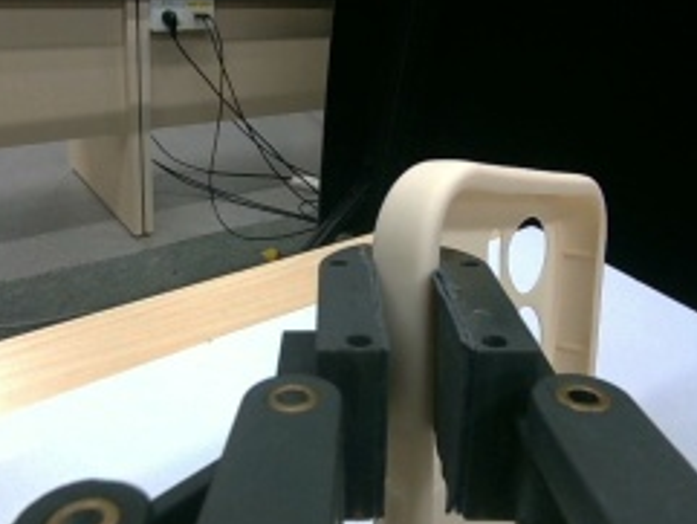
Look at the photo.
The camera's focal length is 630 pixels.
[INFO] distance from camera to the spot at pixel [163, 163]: 220 centimeters
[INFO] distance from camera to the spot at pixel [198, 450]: 37 centimeters
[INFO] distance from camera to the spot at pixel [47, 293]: 156 centimeters
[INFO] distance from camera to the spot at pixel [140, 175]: 174 centimeters
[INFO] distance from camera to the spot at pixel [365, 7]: 138 centimeters
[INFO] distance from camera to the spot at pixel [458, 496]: 8 centimeters
